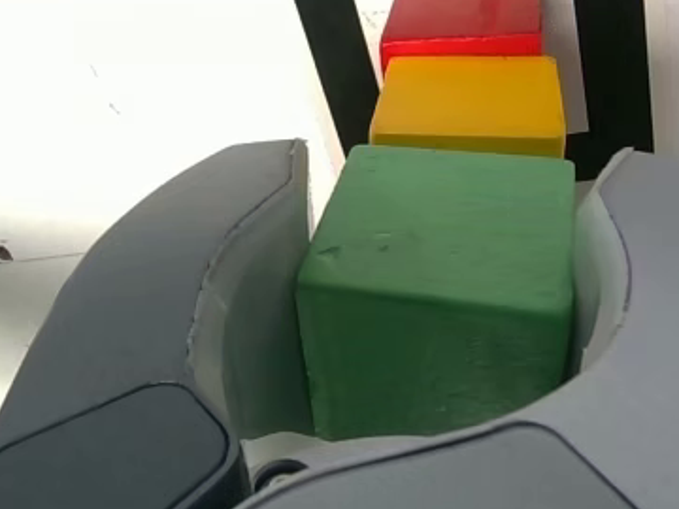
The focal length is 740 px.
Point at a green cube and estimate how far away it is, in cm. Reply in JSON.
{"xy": [434, 276], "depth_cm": 10.4}
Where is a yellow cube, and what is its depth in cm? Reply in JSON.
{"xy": [442, 102], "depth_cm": 16.2}
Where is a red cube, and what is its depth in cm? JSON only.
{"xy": [468, 17], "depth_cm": 19.0}
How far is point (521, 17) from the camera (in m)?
0.18
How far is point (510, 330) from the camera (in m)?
0.10
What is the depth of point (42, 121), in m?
0.27
